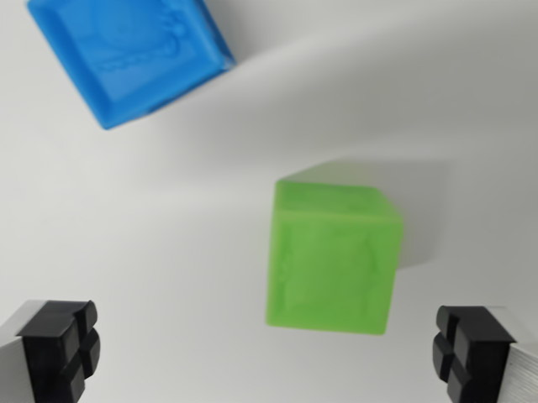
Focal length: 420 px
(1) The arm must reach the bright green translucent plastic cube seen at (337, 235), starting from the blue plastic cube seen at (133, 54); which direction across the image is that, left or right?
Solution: right
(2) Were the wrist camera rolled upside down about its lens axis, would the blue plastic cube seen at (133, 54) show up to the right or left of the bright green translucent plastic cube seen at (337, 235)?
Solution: right
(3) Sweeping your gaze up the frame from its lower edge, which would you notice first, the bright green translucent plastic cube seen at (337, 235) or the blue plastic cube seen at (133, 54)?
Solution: the bright green translucent plastic cube
